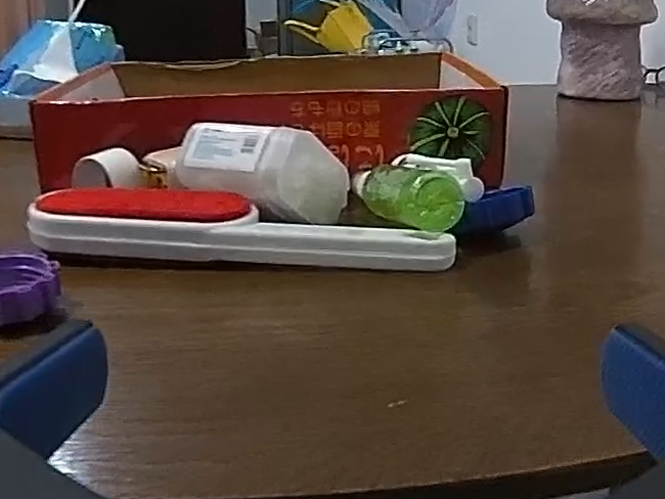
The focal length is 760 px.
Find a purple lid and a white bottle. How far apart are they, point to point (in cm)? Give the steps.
Purple lid: at (5, 288), depth: about 31.1 cm
White bottle: at (274, 169), depth: about 40.5 cm
Difference in the image plane: about 12.4 cm
Depth difference = 40.5 - 31.1 = 9.4 cm
Total distance = sqrt(difference in the image plane^2 + depth difference^2) = sqrt(12.4^2 + 9.4^2) = 15.6 cm
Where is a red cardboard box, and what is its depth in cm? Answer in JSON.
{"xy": [111, 128], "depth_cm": 49.9}
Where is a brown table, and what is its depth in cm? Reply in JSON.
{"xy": [663, 230], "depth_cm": 42.9}
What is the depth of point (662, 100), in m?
0.86
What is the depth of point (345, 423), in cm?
25.2
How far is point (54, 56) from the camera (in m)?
0.70
